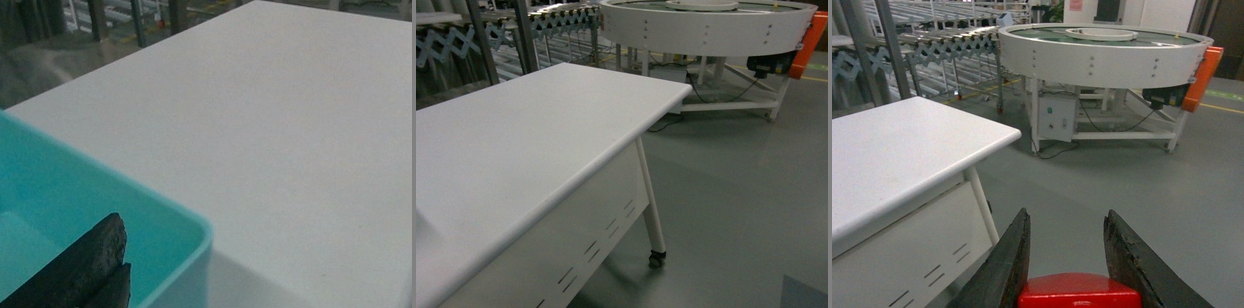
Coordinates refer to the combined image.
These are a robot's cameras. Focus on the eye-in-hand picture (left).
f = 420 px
(1) Project the fingertip-to-turquoise blue box at <99, 168> vector onto the approach axis: how long is it?
Solution: Approximately 0.110 m.
(2) Test item: indicate whether the turquoise blue box at <99, 168> is located left or right of the gripper.
Solution: The answer is left.
